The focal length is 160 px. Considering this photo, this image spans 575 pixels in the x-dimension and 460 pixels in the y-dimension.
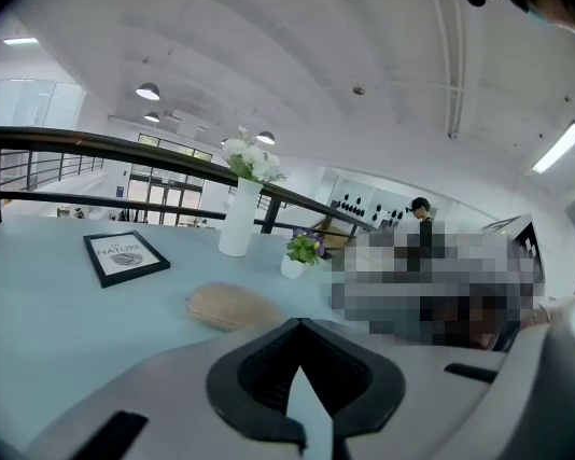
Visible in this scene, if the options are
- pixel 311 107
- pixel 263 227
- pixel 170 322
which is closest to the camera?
pixel 170 322

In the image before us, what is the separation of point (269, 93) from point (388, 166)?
10.554 ft

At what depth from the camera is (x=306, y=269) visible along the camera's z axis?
58.9 cm

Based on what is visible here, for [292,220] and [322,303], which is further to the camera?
[292,220]

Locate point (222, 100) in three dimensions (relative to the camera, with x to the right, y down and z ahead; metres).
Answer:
(-1.792, -3.509, 3.659)

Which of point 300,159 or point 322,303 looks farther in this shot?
point 300,159

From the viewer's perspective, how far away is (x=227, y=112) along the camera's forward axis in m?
4.11

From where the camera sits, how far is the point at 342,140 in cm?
365.1

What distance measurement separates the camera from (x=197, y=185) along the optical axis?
545.7 centimetres

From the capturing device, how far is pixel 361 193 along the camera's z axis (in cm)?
478.4

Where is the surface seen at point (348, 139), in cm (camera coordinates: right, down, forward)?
(145.2, -222.4, 354.8)

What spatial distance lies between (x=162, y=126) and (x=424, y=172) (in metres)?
7.30

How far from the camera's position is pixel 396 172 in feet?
9.48

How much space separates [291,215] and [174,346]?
3.52 m

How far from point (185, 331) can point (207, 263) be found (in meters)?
0.22

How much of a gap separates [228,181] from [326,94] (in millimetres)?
3559

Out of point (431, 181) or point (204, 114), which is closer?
point (431, 181)

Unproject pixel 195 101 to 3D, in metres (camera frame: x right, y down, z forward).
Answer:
(-2.639, -3.649, 3.667)

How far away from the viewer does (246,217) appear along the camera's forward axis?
491 millimetres

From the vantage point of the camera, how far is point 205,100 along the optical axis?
143.39 inches

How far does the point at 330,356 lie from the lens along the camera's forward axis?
6.6 centimetres

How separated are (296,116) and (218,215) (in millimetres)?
4477

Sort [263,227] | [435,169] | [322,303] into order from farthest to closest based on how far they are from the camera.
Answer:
[435,169] > [263,227] > [322,303]
